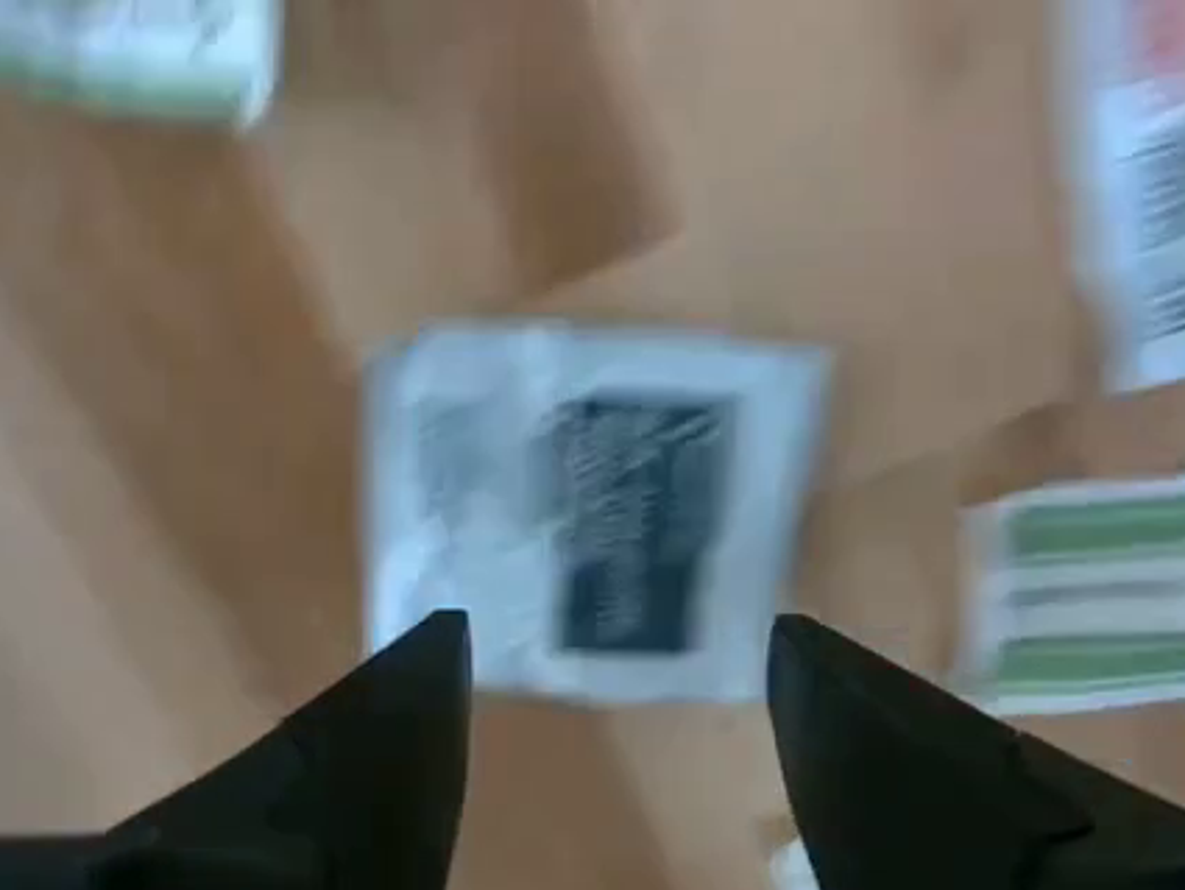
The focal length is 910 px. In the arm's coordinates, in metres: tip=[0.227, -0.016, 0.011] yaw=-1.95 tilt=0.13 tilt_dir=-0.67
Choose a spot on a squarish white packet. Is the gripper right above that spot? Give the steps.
Squarish white packet: pixel (595, 509)
Where the gripper would land: (628, 625)
Gap right in the image: about -0.004 m
Gap up in the image: about 0.017 m
Image right, in the arm's axes = (cos(yaw), sin(yaw)) = (cos(-1.95), sin(-1.95)) = (-0.370, -0.929)
Image up, in the arm's axes = (-sin(yaw), cos(yaw)) = (0.929, -0.370)
Move = gap right * image right + gap up * image up = -0.004 * (-0.370, -0.929) + 0.017 * (0.929, -0.370) = (0.017, -0.003) m
Goal = tip + move = (0.227, -0.016) + (0.017, -0.003) = (0.244, -0.019) m
Distance to move = sqrt(0.017^2 + (-0.003)^2) = 0.017 m
Lined up (within 0.02 m)? 0.017 < 0.02, so yes
